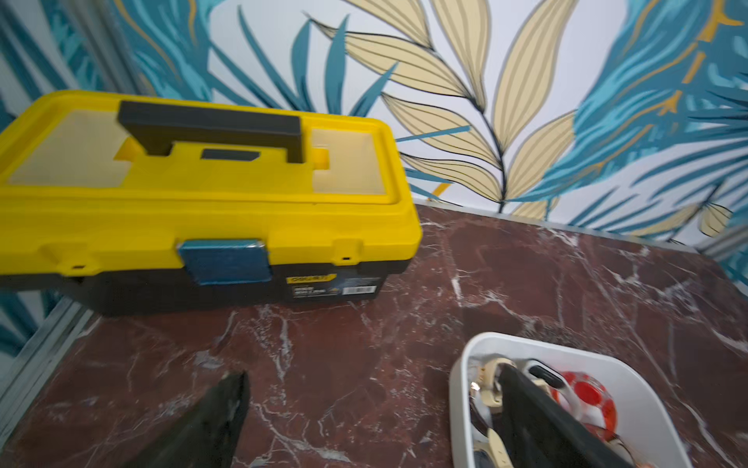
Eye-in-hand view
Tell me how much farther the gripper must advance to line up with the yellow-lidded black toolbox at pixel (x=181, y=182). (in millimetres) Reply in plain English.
The gripper's remaining advance to be level with the yellow-lidded black toolbox at pixel (x=181, y=182) is 144 millimetres.
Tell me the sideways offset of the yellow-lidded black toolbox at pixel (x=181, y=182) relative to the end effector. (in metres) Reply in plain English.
Relative to the jaws, the side-to-side position of the yellow-lidded black toolbox at pixel (x=181, y=182) is 0.156 metres left.
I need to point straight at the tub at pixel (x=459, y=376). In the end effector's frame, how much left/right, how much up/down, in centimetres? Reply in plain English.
To center the tub at pixel (x=459, y=376) on the tool axis, the gripper moves 9.3 centimetres right and 16.9 centimetres down.
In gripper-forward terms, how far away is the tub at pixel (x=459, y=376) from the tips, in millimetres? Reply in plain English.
Along where the gripper points, the separation between its tips and the tub at pixel (x=459, y=376) is 124 millimetres.
